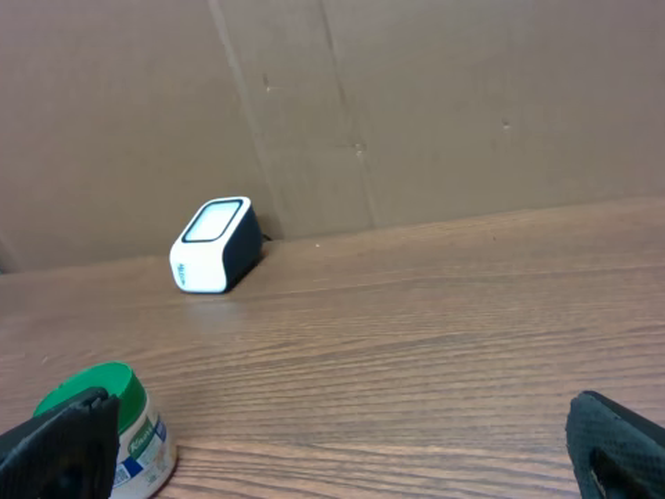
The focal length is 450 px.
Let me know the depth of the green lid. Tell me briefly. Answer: About 12.3 inches.
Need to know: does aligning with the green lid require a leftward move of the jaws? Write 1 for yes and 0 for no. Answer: 1
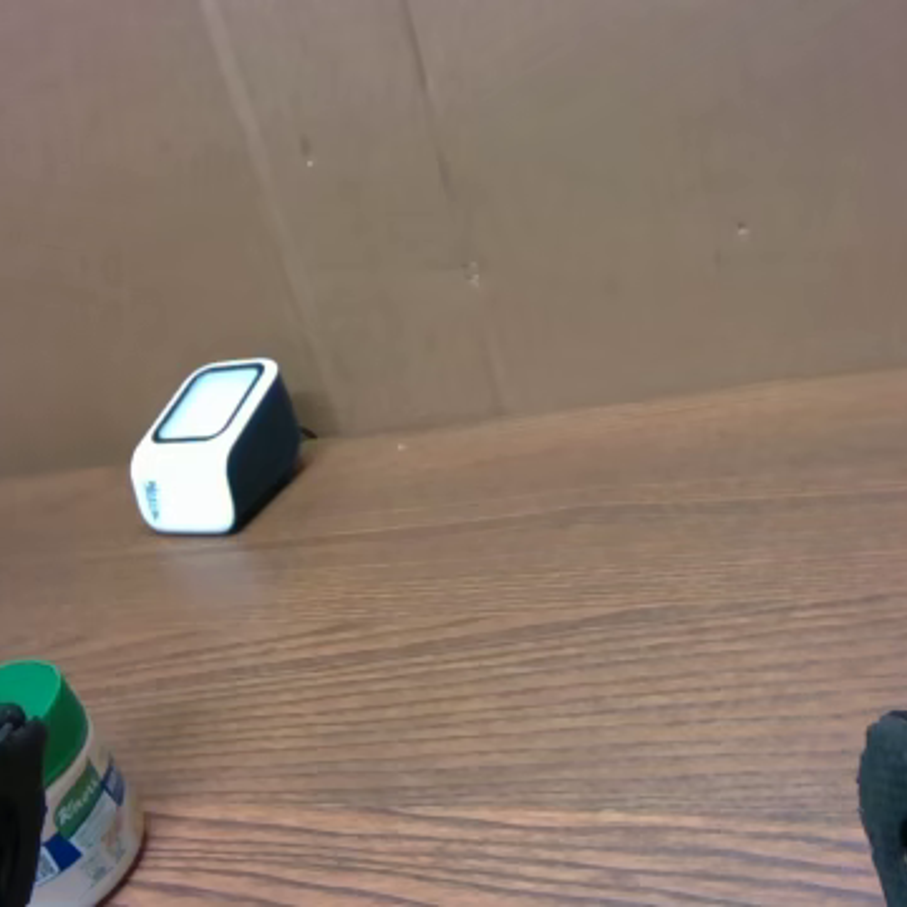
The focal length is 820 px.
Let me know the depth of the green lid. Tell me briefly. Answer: About 12.3 inches.
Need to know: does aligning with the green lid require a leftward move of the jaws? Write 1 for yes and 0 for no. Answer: 1
